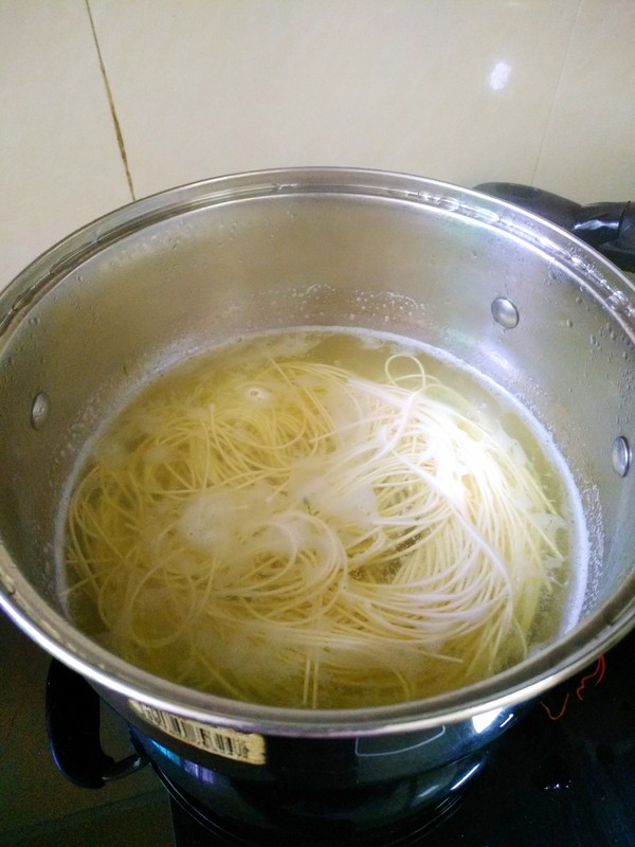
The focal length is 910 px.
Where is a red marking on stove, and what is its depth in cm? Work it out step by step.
Location: (579, 688)
Edge pixels: (548, 717), (605, 663)
Size in pixels = sqrt((605 - 548)**2 + (717 - 663)**2) = 79 px
True size ~ 3.4 cm
Distance from the camera = focal length * true size / size in pixels = 910 * 3.4 / 79 = 39.2 cm
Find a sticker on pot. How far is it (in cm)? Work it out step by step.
Location: (205, 735)
Edge pixels: (128, 701), (265, 755)
Size in pixels = sqrt((265 - 128)**2 + (755 - 701)**2) = 147 px
True size ~ 4.5 cm
Distance from the camera = focal length * true size / size in pixels = 910 * 4.5 / 147 = 27.9 cm
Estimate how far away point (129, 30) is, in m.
0.405
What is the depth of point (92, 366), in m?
0.437
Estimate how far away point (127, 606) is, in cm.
38.8
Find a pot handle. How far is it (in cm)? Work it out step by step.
Location: (80, 732)
Edge pixels: (51, 662), (104, 785)
Size in pixels = sqrt((104 - 51)**2 + (785 - 662)**2) = 134 px
True size ~ 5.4 cm
Distance from the camera = focal length * true size / size in pixels = 910 * 5.4 / 134 = 36.7 cm
